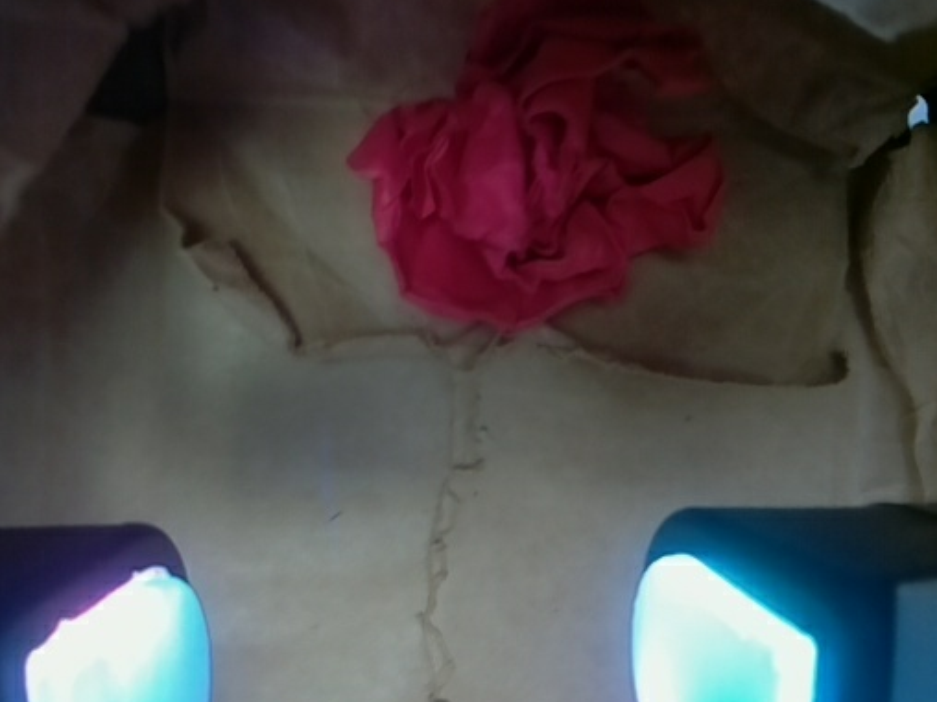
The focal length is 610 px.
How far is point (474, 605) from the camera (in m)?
0.131
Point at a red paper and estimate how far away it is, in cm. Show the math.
Location: (537, 199)
Endpoints: (419, 306), (685, 32)
Size in pixels = sqrt((685 - 419)**2 + (306 - 32)**2) = 382 px
Actual size ~ 5.8 cm
Distance from the camera = focal length * actual size / size in pixels = 610 * 5.8 / 382 = 9.3 cm
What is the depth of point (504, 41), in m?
0.097
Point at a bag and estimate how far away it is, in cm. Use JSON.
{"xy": [4, 269], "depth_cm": 11.3}
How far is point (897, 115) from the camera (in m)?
0.106
